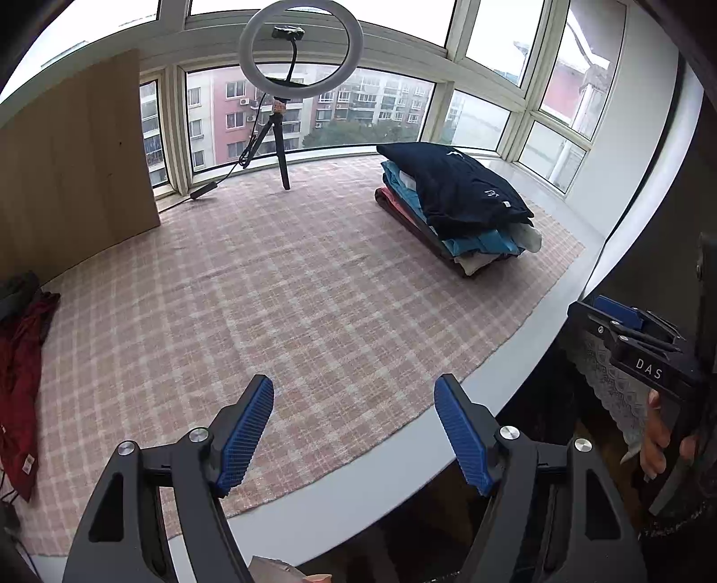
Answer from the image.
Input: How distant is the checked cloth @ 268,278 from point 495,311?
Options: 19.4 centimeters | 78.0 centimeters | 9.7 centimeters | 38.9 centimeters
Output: 38.9 centimeters
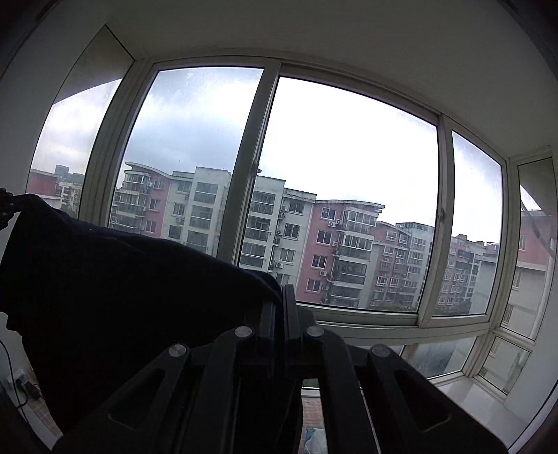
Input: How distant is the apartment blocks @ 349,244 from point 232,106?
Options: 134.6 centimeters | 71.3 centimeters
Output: 71.3 centimeters
